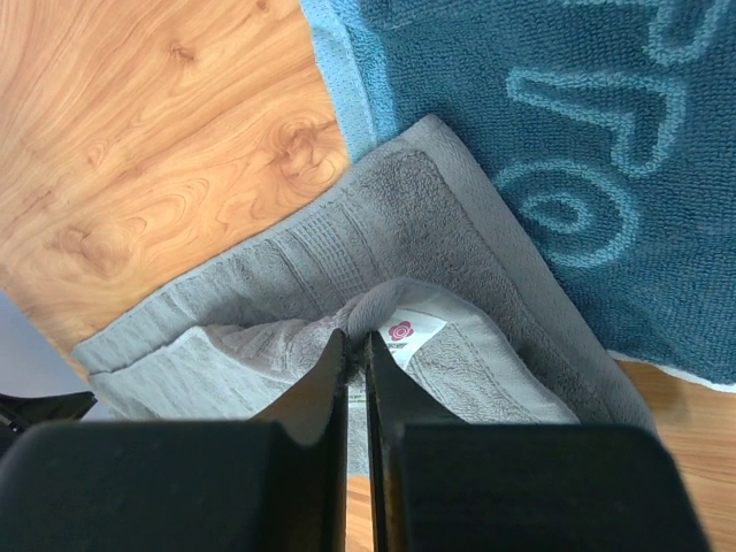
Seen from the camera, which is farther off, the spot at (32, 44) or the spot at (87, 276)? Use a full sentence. Measured from the camera, the farther of the spot at (32, 44) and the spot at (87, 276) is the spot at (87, 276).
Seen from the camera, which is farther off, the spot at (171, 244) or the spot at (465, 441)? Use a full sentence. Measured from the camera, the farther of the spot at (171, 244) and the spot at (465, 441) is the spot at (171, 244).
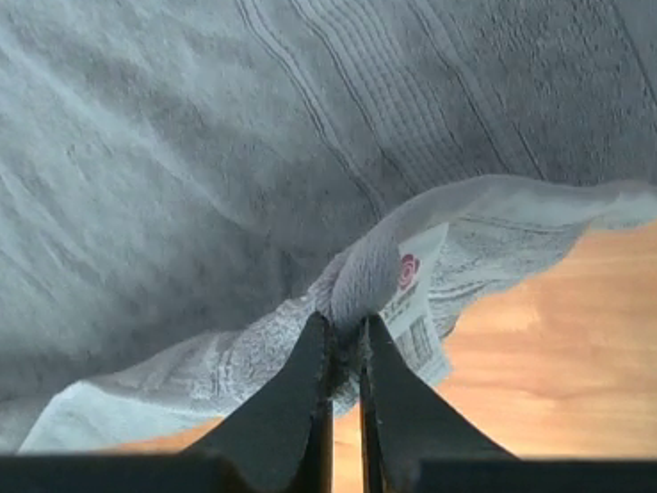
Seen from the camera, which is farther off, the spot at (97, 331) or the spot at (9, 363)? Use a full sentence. Measured from the camera, the farther of the spot at (97, 331) and the spot at (9, 363) is the spot at (9, 363).
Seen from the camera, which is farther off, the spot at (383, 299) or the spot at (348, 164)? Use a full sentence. Measured from the camera, the farther of the spot at (383, 299) and the spot at (348, 164) is the spot at (348, 164).
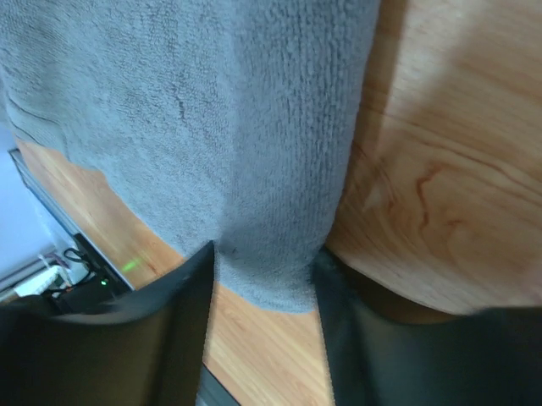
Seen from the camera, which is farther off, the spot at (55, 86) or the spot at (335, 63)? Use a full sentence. Measured from the camera, the farther of the spot at (55, 86) and the spot at (335, 63) is the spot at (55, 86).
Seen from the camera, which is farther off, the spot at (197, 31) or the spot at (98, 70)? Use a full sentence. Measured from the camera, the farther of the spot at (197, 31) and the spot at (98, 70) is the spot at (98, 70).
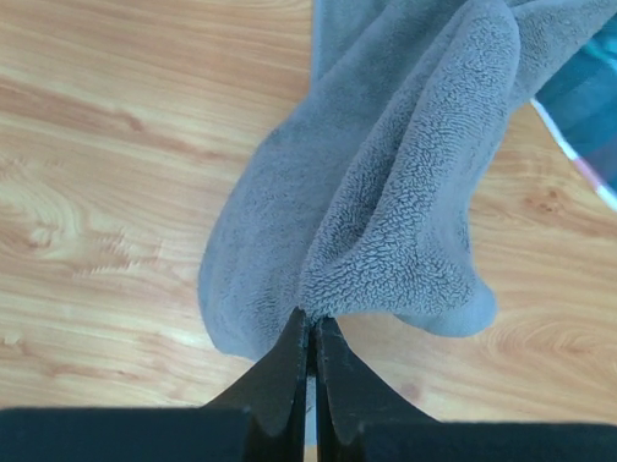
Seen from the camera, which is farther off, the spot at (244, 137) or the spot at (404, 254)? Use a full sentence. Measured from the camera, the farther of the spot at (244, 137) and the spot at (404, 254) is the spot at (244, 137).
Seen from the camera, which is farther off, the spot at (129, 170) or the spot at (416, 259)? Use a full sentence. Measured from the camera, the farther of the spot at (129, 170) and the spot at (416, 259) is the spot at (129, 170).
